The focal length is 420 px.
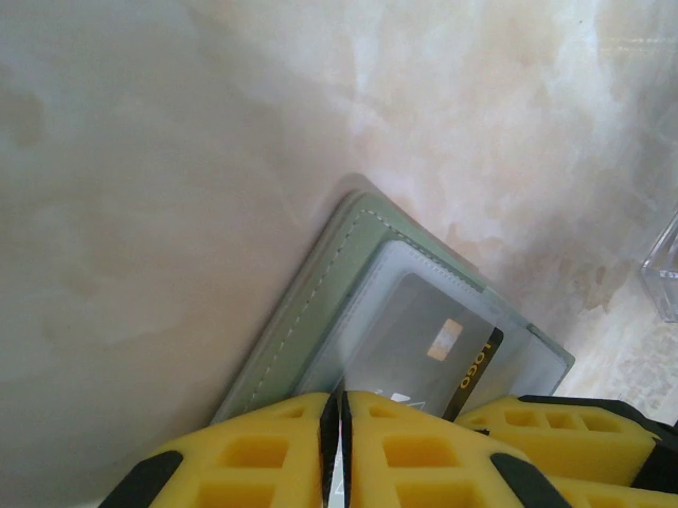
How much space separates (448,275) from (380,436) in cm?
5.0

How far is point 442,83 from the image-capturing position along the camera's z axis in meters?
0.083

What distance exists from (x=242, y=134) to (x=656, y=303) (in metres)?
0.277

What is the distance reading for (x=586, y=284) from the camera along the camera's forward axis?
17.0cm

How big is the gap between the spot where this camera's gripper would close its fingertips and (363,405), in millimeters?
15

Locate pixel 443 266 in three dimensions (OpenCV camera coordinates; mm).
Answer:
(28, 2, 104)

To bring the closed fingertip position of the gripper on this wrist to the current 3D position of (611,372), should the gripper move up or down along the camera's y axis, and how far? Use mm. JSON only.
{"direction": "down", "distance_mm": 36}

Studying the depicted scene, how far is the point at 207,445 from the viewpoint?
66 mm

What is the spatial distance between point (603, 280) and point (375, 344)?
136mm

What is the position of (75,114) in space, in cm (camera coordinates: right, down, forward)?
(-3.2, -1.8, 5.2)

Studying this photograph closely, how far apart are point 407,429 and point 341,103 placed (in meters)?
0.057

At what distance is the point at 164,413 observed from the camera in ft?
0.256

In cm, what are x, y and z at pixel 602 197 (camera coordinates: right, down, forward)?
(9.6, -2.1, 14.6)

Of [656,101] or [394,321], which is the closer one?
[394,321]

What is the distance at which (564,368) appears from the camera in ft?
0.605

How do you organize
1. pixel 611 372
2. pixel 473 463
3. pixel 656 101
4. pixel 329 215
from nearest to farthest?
pixel 473 463 → pixel 329 215 → pixel 656 101 → pixel 611 372

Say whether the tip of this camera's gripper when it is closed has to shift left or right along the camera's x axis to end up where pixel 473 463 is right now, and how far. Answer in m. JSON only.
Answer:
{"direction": "right", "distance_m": 0.020}

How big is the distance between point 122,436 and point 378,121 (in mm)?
75

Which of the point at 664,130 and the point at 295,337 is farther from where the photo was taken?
the point at 664,130

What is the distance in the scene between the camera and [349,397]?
84 millimetres

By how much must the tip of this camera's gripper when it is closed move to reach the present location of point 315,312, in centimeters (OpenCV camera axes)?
(-0.4, -2.3, -0.9)

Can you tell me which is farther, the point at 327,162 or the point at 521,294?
the point at 521,294

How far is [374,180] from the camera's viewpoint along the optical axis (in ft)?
0.275

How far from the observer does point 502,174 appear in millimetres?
107

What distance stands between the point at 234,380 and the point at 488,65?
0.085 meters

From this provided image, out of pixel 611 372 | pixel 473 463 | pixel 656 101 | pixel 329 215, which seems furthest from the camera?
pixel 611 372

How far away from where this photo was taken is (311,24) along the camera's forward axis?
64 mm
